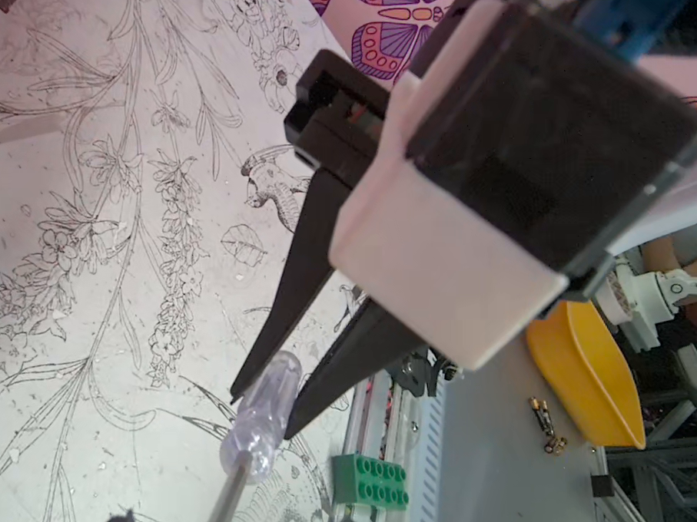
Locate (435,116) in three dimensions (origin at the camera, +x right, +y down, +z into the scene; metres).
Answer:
(0.011, -0.019, 0.079)

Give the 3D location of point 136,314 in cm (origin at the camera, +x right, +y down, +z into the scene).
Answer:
(-13.1, 3.1, 29.7)

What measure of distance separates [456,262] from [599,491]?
89.8cm

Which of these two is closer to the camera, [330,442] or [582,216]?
[582,216]

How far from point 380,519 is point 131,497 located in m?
0.228

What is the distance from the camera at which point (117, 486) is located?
0.841 ft

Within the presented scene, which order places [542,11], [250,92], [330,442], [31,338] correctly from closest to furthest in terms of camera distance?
[542,11]
[31,338]
[330,442]
[250,92]

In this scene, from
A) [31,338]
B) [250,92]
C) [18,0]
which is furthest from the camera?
[250,92]

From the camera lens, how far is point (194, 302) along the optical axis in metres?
0.339

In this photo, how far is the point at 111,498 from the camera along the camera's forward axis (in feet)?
0.825

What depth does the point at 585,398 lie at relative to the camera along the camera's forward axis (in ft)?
2.699

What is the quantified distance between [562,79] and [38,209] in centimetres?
27.6

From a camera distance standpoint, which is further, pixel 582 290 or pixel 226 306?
pixel 226 306

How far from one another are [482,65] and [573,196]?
0.021 m

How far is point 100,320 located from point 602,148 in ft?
0.884

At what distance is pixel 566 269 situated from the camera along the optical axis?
82 millimetres

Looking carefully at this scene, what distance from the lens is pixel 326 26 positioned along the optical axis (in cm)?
66.0

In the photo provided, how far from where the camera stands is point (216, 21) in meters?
0.467

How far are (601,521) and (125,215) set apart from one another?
31.74 inches

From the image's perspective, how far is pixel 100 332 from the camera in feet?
0.899

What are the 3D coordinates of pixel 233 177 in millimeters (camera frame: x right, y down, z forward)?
(-98, -64, 416)

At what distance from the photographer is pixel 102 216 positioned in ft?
0.979
